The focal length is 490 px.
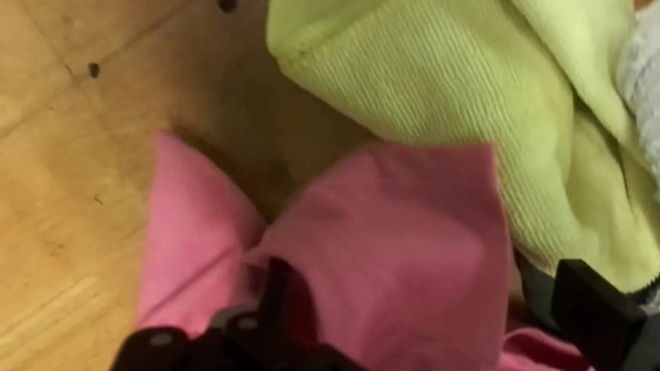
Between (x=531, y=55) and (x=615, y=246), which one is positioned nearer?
(x=531, y=55)

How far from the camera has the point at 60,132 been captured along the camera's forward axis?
0.236 metres

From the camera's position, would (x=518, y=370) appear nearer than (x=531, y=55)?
No

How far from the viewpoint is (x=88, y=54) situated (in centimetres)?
22.9

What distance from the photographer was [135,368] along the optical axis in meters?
0.096

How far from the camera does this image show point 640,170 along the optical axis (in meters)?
0.188

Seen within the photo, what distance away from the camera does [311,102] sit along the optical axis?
228 mm

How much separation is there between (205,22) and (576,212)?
0.178 meters

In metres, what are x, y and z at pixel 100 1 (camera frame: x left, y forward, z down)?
(0.104, 0.225, -0.083)

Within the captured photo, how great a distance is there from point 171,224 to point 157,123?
0.049 metres

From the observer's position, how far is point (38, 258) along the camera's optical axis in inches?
9.73

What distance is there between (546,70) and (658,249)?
0.291 feet

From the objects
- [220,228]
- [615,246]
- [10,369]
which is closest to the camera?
[615,246]

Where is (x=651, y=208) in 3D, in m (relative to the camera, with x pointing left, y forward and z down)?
(-0.125, 0.189, 0.009)

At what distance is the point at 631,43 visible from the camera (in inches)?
6.16

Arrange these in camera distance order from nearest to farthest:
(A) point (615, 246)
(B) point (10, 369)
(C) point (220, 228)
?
(A) point (615, 246), (C) point (220, 228), (B) point (10, 369)

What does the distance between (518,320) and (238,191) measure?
0.492 ft

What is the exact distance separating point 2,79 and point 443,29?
0.204 m

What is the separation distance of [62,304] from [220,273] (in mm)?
92

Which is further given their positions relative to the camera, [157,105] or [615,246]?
[157,105]

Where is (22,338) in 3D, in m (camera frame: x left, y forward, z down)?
(0.162, 0.255, 0.081)

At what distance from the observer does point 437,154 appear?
0.581ft

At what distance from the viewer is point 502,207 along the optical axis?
0.171 metres
